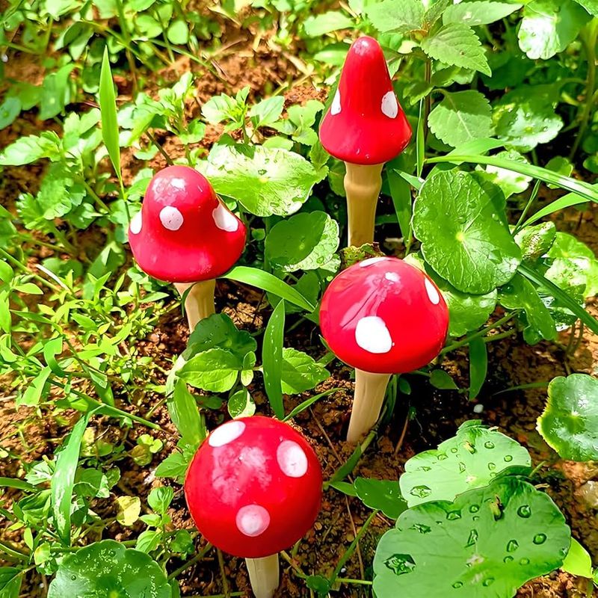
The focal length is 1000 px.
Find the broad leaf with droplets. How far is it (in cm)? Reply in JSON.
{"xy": [460, 463], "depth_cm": 40.2}
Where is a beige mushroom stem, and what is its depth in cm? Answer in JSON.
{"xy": [362, 200], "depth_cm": 47.0}
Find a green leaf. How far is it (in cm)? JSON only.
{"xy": [108, 113], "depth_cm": 47.6}
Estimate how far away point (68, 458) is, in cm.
41.0
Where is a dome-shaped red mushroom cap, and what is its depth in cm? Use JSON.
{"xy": [253, 486], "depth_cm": 34.5}
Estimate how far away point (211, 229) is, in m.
0.412
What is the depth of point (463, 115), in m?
0.502
